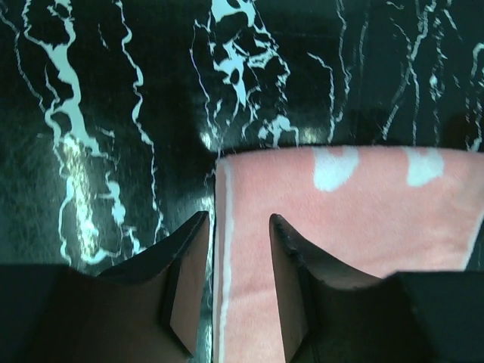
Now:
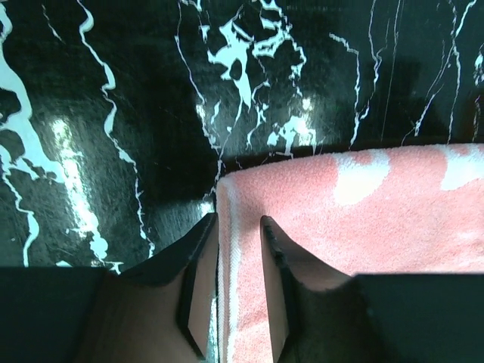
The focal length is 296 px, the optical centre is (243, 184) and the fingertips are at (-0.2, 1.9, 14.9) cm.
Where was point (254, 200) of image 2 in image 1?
[245, 178]
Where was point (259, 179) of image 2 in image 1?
[250, 162]
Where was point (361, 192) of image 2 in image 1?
[337, 181]
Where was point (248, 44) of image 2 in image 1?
[244, 58]
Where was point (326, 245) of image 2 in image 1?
[308, 227]
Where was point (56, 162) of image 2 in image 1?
[93, 139]
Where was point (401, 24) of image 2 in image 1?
[366, 48]
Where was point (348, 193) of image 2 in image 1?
[325, 181]
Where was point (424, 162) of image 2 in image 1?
[389, 159]
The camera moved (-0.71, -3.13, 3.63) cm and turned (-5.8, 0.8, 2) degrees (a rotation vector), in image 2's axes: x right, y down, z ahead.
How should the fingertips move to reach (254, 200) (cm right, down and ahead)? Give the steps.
Same point in image 1: (245, 178)
Lens distortion: small
Corrected for the turn = (245, 178) rotated by (5.8, -0.8, -2) degrees = (240, 148)
Disparity in y = 148 - 200 = -52 px
Pixels from centre = 148 - 184 = -36 px
Depth = (focal length * move down - pixels from centre * move ahead) / disparity = (296 * (-3.13) - (-36) * 3.63) / (-52) = (-926.48 - (-130.68)) / (-52) = -795.8 / (-52) = 15.3 cm
Right of the camera = (x - centre x) * depth / focal length = (254 - 243) * 15.3 / 296 = 0.6 cm
Down from the camera = (y - centre y) * depth / focal length = (200 - 184) * 15.3 / 296 = 0.8 cm
Offset = (right, down, depth) - fingertips = (0.6, 0.8, 15.3) - (-0.2, 1.9, 14.9) = (0.8, -1.1, 0.4) cm
Between the fingers? maybe
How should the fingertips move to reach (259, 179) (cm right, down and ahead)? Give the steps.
Same point in image 1: (250, 162)
Lens distortion: small
Corrected for the turn = (250, 162) rotated by (5.8, -0.8, -2) degrees = (245, 131)
Disparity in y = 131 - 179 = -48 px
Pixels from centre = 131 - 184 = -53 px
Depth = (focal length * move down - pixels from centre * move ahead) / disparity = (296 * (-3.13) - (-53) * 3.63) / (-48) = (-926.48 - (-192.39)) / (-48) = -734.09 / (-48) = 15.3 cm
Right of the camera = (x - centre x) * depth / focal length = (259 - 243) * 15.3 / 296 = 0.8 cm
Down from the camera = (y - centre y) * depth / focal length = (179 - 184) * 15.3 / 296 = -0.3 cm
Offset = (right, down, depth) - fingertips = (0.8, -0.3, 15.3) - (-0.2, 1.9, 14.9) = (1.0, -2.2, 0.4) cm
Between the fingers? no
